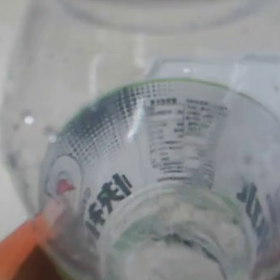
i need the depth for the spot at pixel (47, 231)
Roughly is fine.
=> About 10 centimeters.
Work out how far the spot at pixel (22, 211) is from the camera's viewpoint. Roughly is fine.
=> Maybe 40 centimeters.
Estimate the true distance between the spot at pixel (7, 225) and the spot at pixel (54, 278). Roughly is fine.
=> About 31 centimeters.
